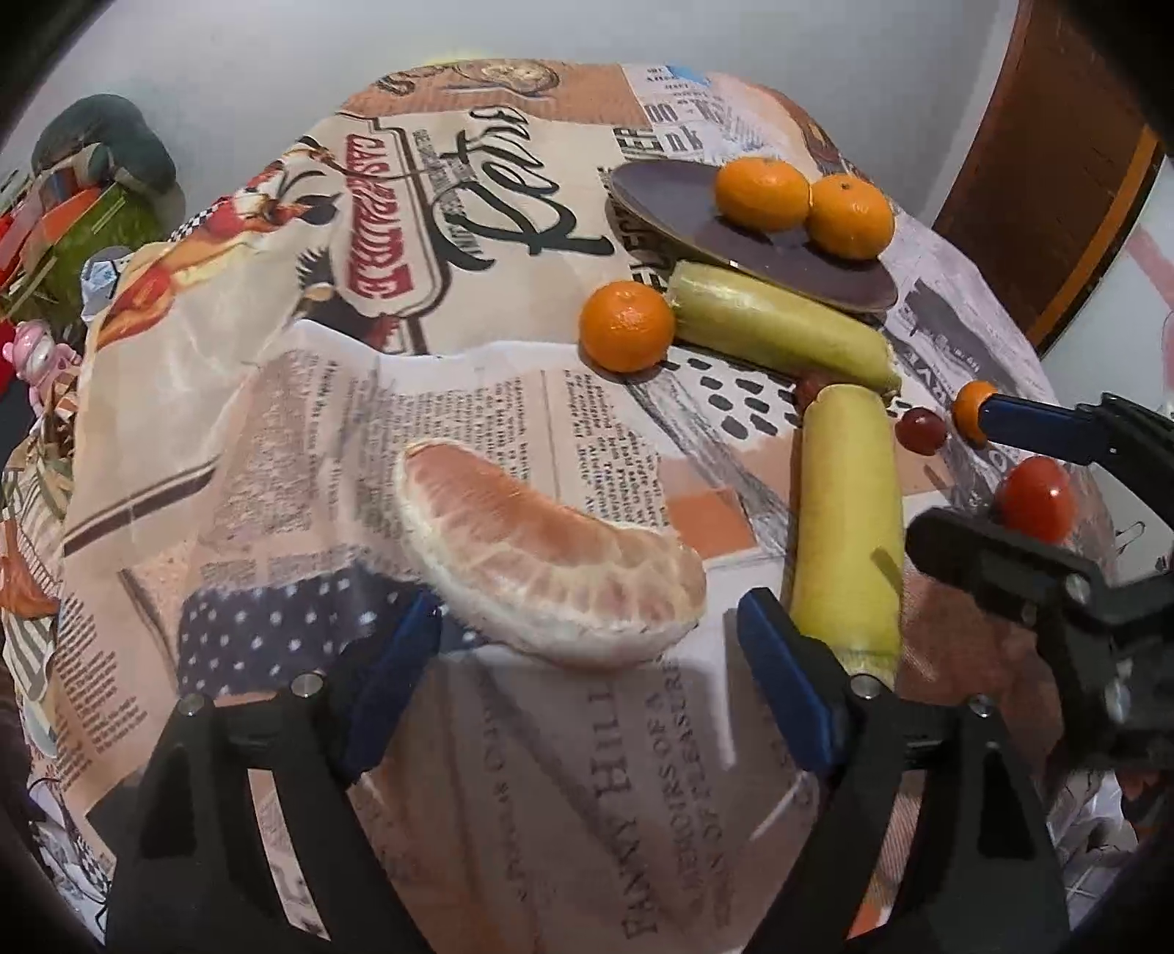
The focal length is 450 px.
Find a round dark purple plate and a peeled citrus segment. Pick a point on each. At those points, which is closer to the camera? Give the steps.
Round dark purple plate: pixel (670, 194), depth ≈ 25.2 cm
Peeled citrus segment: pixel (560, 584), depth ≈ 10.7 cm
Depths: 10.7 < 25.2
Closer: peeled citrus segment
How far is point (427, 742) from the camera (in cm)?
9.9
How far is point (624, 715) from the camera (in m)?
0.105
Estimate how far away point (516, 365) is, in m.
0.173
